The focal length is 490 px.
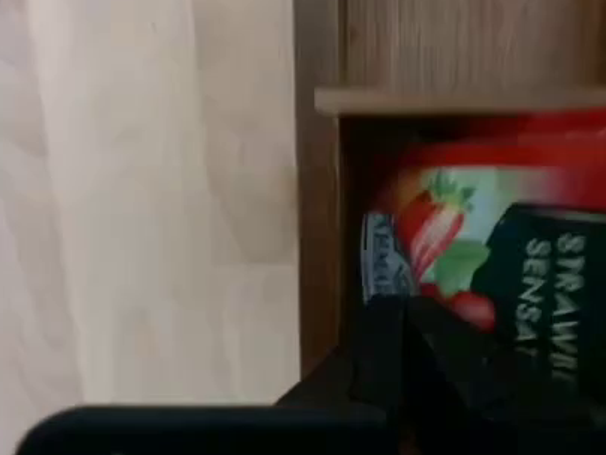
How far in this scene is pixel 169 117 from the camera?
0.465ft

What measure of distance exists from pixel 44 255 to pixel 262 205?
2.75 inches

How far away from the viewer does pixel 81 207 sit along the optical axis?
0.494 ft

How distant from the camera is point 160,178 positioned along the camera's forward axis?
14.5 centimetres

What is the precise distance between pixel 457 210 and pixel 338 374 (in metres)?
0.05

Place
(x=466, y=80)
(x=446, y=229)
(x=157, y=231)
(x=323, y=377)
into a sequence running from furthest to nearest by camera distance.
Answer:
(x=157, y=231), (x=466, y=80), (x=446, y=229), (x=323, y=377)

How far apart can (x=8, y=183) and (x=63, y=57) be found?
0.136 ft

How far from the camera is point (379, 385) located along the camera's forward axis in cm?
6.2

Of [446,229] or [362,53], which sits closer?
[446,229]

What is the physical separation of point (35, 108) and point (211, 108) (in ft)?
0.17

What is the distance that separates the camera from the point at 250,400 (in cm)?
15.2

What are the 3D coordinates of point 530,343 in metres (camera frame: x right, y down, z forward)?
(0.041, 0.021, 0.084)

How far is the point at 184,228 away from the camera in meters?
0.15

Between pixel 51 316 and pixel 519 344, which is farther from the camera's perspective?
pixel 51 316

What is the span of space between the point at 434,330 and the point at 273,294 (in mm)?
72

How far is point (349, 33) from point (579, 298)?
0.09 meters

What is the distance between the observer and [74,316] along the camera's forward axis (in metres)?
0.16

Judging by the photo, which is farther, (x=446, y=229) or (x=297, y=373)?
(x=297, y=373)

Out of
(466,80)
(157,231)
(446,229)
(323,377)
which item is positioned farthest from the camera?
(157,231)

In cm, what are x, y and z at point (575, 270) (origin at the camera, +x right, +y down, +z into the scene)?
(4.8, 0.8, 8.1)

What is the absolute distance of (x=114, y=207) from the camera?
0.15 m

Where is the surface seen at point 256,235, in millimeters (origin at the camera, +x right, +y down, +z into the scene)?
(-13, 2, 143)

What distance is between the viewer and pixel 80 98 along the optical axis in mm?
145
